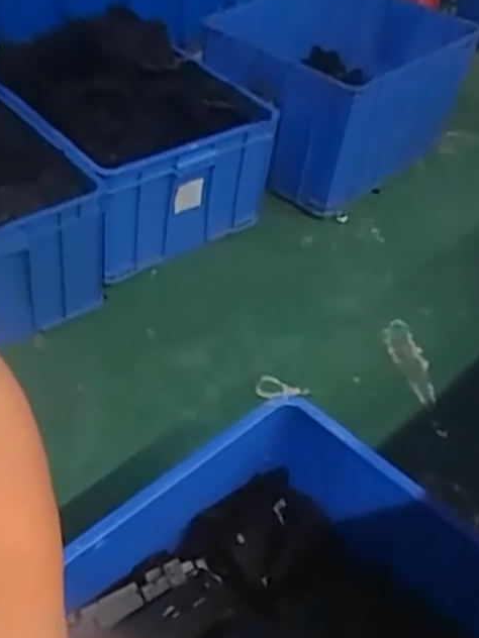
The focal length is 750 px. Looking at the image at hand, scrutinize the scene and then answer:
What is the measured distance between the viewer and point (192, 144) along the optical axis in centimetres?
145.9

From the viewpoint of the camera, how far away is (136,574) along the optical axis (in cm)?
92.3

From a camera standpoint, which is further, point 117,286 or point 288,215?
point 288,215

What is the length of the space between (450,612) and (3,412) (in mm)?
749

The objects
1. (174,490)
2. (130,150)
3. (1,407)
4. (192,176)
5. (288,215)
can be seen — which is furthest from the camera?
(288,215)

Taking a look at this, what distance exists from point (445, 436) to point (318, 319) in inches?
14.83

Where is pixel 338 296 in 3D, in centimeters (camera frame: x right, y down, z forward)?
(21.8, -4.9, 170.1)

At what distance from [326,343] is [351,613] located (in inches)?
28.51

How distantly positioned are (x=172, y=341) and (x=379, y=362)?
16.66 inches

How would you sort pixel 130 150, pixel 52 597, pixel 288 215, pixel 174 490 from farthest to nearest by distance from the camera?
pixel 288 215
pixel 130 150
pixel 174 490
pixel 52 597

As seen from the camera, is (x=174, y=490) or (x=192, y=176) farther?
(x=192, y=176)

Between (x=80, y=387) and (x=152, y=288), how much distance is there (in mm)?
269

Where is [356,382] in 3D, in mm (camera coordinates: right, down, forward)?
(231, 127, 1508)

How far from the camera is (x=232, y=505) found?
1.023m

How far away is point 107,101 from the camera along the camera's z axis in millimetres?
1424

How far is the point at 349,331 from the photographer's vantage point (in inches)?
64.14

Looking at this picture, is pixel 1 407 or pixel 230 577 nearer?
pixel 1 407

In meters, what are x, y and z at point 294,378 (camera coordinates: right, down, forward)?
(0.111, 0.121, 1.524)

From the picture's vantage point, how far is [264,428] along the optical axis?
3.374 ft

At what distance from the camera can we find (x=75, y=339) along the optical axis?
152.7 cm

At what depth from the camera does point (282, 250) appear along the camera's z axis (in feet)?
5.862

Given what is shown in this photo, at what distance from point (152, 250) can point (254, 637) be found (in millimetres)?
915

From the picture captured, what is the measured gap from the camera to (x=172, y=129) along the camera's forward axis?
1428 millimetres
